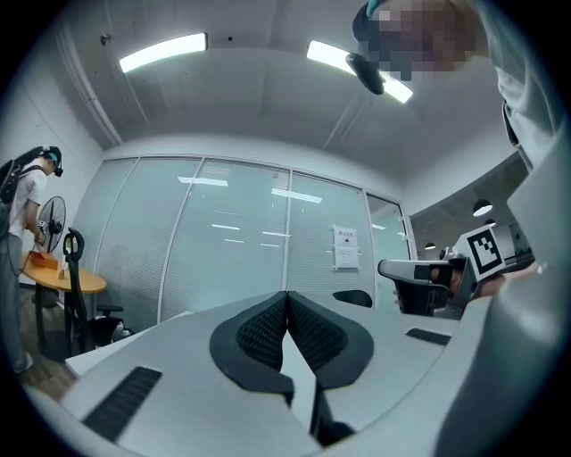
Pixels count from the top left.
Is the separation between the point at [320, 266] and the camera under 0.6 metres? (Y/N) N
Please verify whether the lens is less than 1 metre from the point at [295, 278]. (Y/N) N
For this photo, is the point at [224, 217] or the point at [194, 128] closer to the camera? The point at [224, 217]
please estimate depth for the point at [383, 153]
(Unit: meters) 2.40 metres
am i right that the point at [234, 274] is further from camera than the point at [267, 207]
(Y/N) N
